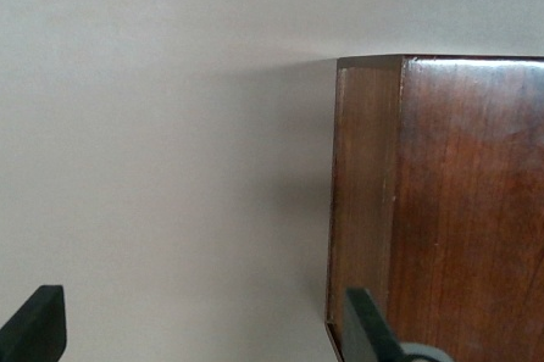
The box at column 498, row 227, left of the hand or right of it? From what I can see, right.
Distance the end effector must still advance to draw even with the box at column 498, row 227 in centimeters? Still 21.5 cm.
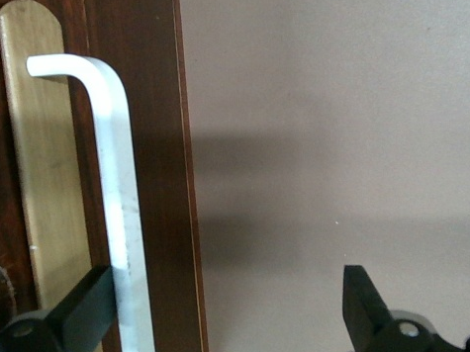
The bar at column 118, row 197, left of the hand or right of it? From what I can see, left.
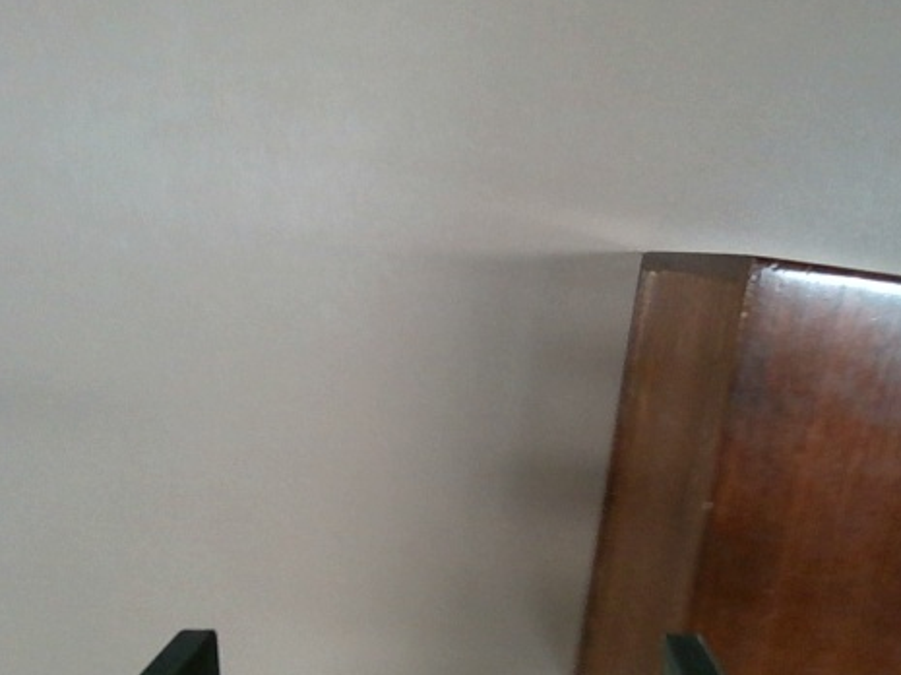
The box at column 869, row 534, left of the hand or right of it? From what I can see, right.
